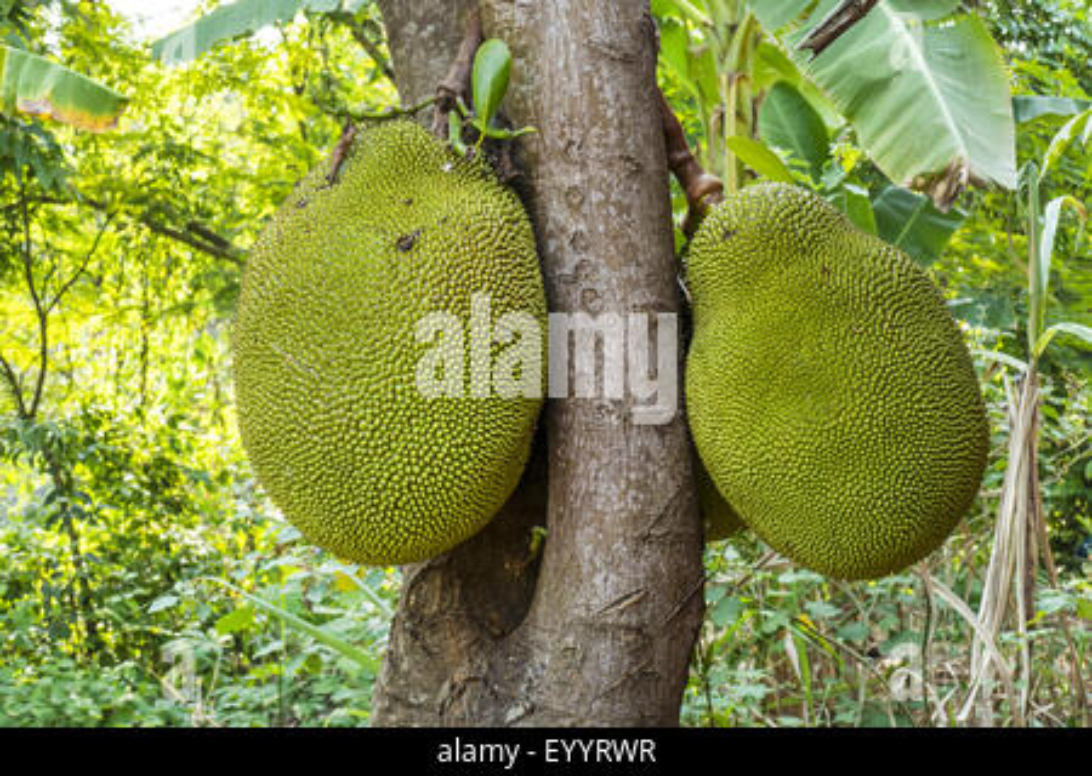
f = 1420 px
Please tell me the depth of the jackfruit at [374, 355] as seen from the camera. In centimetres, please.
124.6 centimetres.
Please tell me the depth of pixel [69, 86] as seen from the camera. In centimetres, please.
204.4 centimetres.
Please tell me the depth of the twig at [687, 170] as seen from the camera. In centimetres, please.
148.6 centimetres.
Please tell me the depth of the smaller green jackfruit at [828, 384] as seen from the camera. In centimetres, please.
132.6 centimetres.
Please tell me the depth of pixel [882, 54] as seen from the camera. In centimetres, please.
165.3 centimetres.
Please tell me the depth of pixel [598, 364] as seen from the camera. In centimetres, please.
128.9 centimetres.
